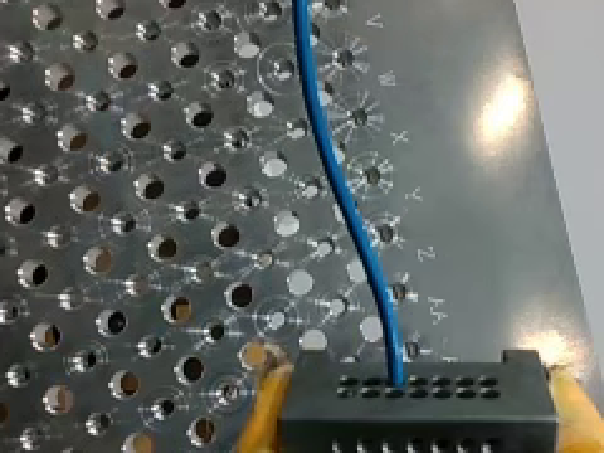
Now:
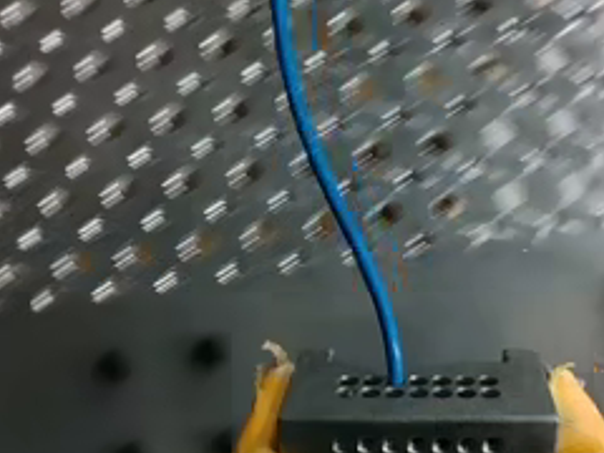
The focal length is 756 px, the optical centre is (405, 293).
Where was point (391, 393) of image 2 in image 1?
on the gripper
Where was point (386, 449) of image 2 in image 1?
moved
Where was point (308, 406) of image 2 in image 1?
on the gripper
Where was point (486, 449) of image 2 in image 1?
moved
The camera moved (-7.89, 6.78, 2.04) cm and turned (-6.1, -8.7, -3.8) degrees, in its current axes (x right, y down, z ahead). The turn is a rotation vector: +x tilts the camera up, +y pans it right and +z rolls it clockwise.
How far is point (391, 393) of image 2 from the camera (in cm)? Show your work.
Same point in image 1: it moves with the camera, so can't triangulate
Estimated depth ≈ 11.8 cm
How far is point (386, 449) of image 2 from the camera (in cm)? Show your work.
Same point in image 1: it moved, so can't triangulate
Estimated depth ≈ 11.1 cm
